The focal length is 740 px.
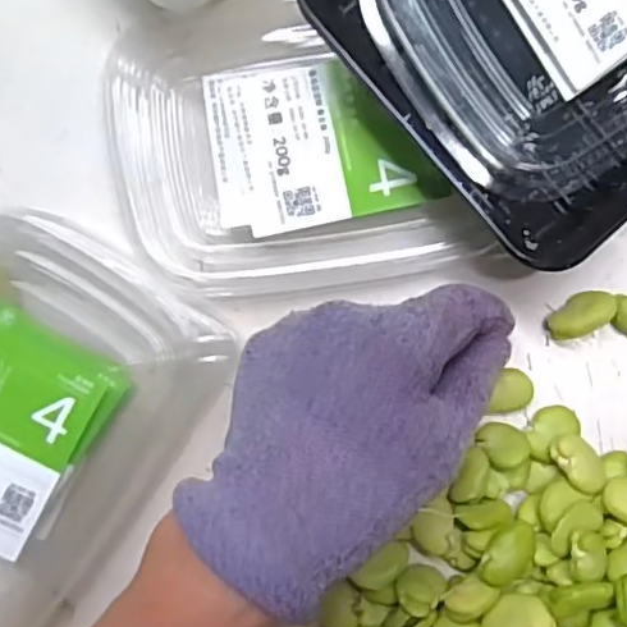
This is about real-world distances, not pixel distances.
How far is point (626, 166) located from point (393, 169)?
0.089 meters

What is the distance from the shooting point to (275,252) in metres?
0.320

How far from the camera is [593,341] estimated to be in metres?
0.294

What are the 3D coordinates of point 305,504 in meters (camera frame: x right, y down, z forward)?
(-0.001, 0.057, 0.216)

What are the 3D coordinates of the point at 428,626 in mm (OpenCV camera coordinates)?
(46, 124, 281)

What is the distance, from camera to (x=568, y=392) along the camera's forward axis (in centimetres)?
29.5

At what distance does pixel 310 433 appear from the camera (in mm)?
222

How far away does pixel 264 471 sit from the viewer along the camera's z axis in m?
0.224

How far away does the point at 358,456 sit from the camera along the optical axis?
0.218m

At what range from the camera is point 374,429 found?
0.220 metres

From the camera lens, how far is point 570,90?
26.3cm

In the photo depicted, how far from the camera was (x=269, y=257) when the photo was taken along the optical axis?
1.049 ft

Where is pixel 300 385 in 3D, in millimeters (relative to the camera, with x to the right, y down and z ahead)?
(-3, 23, 232)

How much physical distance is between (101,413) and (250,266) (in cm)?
8.3

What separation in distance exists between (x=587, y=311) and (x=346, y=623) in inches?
6.36

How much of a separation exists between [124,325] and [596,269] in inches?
7.53

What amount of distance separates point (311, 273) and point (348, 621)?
5.73 inches

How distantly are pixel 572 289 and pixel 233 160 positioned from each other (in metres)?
0.146
